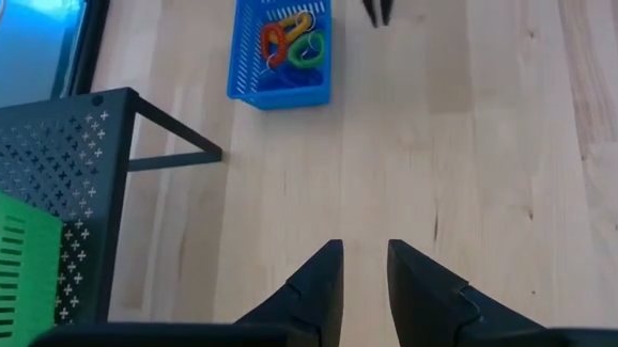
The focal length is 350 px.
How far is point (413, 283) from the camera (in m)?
0.080
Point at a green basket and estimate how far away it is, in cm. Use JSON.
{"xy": [22, 230], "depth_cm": 22.8}
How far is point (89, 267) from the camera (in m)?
0.246
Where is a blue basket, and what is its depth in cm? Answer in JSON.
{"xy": [244, 49], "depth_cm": 40.4}
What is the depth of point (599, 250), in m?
0.309
